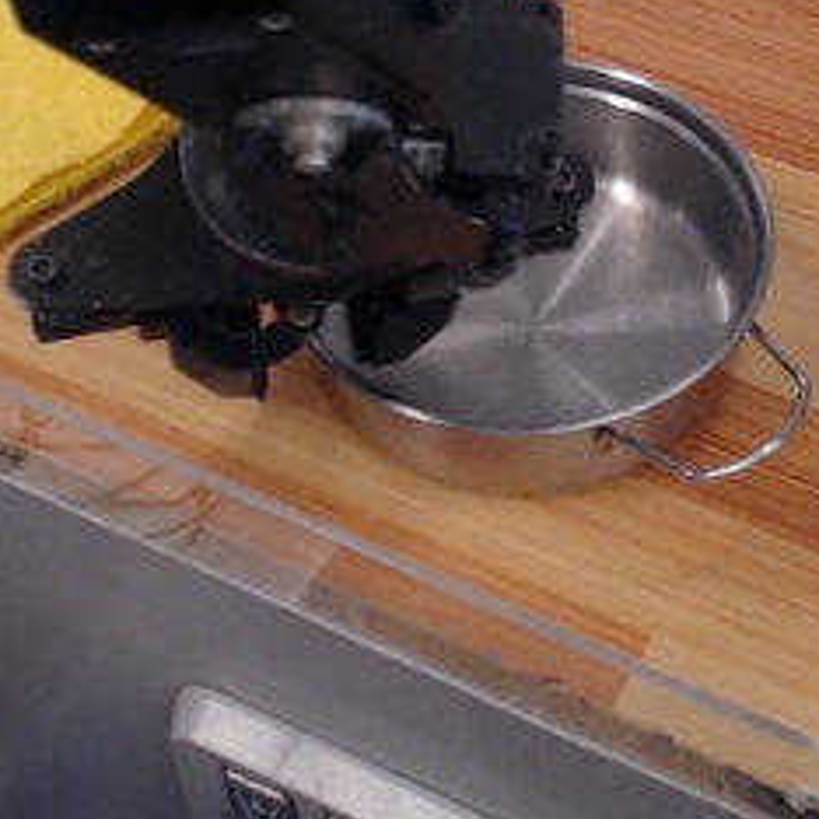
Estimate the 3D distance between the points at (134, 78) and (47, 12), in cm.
1.6
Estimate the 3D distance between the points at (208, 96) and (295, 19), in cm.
2.6
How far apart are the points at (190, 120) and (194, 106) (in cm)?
0.9
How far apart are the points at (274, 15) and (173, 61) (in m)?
0.02
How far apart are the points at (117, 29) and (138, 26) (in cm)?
0.3
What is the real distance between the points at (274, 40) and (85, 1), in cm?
2.3
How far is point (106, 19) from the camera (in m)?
0.24
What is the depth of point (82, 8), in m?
0.24
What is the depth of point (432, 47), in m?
0.26
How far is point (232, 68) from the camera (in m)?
0.25
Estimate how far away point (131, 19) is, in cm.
23.8
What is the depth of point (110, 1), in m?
0.24
